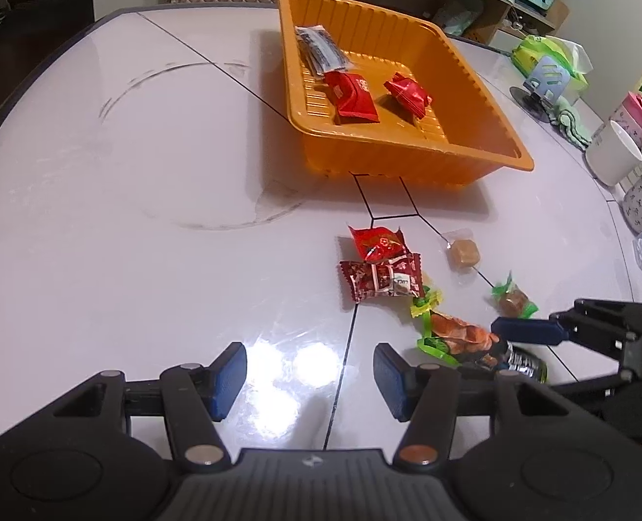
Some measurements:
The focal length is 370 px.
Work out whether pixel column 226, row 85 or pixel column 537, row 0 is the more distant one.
I think pixel column 537, row 0.
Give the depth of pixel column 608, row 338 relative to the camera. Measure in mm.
I'd estimate 173 mm.
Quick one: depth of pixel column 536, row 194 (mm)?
That's 374 mm.
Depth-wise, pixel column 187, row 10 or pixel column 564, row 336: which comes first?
It looks like pixel column 564, row 336 is nearer.
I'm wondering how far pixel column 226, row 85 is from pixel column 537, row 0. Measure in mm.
My estimate is 1364 mm.
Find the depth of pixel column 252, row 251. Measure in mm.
That's 242 mm.
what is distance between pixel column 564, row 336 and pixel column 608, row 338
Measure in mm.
It comes to 35 mm.
